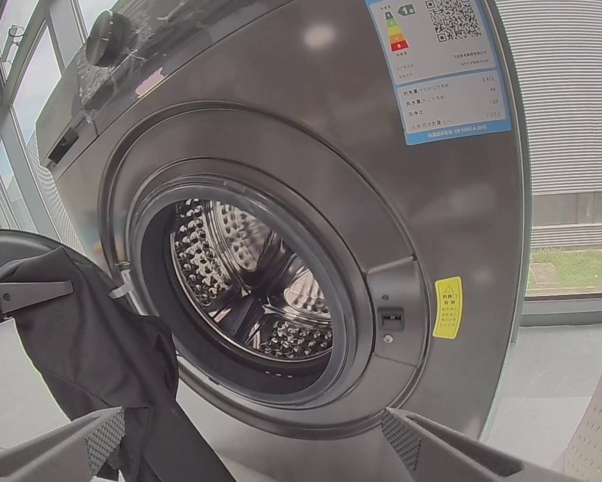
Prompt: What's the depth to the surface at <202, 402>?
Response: 44.2 centimetres

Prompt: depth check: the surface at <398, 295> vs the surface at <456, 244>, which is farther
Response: the surface at <398, 295>

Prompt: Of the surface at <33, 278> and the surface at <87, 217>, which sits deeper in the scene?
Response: the surface at <87, 217>

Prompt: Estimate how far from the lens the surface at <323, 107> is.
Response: 18.3 centimetres

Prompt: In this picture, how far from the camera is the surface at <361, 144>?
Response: 18.4 centimetres

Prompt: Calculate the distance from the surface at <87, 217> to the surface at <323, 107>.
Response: 39.5 centimetres

